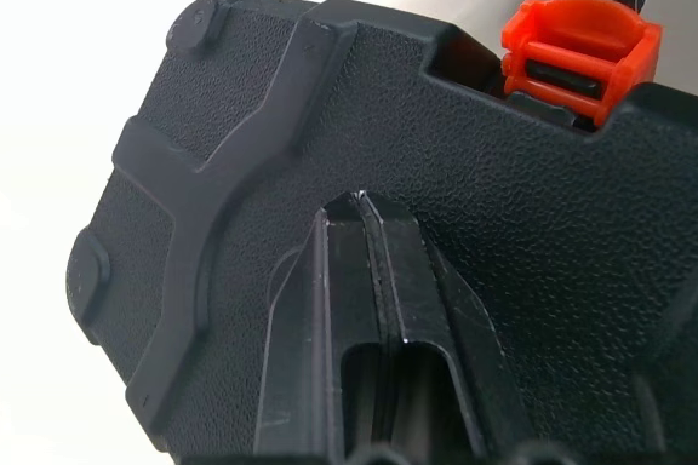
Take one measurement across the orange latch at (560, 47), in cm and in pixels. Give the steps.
Actual size ≈ 2.8 cm
Opposite edges: (504, 28), (650, 78)
Size in the image = √((650 − 504)² + (78 − 28)²) = 154 px
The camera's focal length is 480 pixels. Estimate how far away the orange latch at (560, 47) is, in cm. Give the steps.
Depth = focal length × actual size / size in the image = 480 × 2.8 / 154 = 8.7 cm
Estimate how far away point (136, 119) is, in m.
0.141
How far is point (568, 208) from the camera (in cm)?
8.0
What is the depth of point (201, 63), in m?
0.134
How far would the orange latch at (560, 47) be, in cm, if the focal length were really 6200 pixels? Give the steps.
Depth = focal length × actual size / size in the image = 6200 × 2.8 / 154 = 112.7 cm
